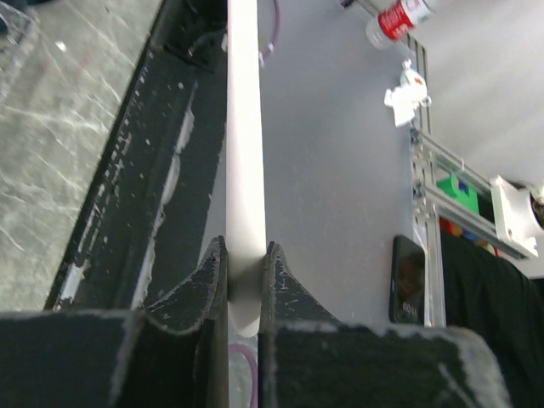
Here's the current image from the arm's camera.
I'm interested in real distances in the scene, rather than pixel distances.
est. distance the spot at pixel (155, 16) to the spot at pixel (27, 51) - 6 inches
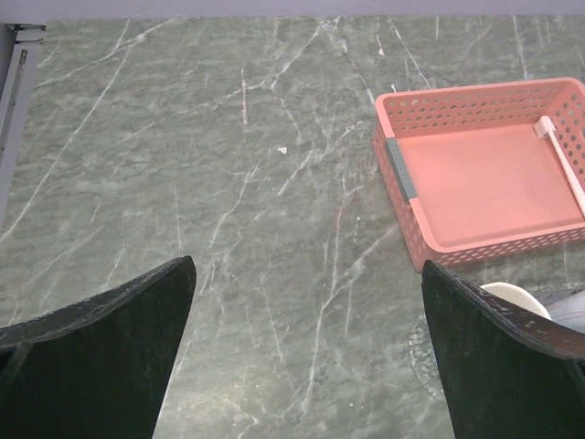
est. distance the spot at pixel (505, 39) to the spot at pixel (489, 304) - 29 inches
